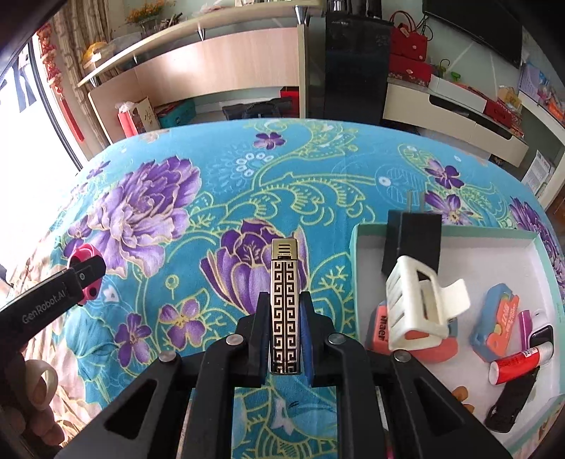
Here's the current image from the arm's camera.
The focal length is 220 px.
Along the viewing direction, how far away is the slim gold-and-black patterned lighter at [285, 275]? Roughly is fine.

I'd estimate 12 cm.

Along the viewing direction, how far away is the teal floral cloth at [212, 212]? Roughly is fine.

I'd estimate 21 cm.

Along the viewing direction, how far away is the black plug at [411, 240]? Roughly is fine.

I'd estimate 13 cm.

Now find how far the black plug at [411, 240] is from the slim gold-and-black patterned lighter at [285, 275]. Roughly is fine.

Around 9 cm.

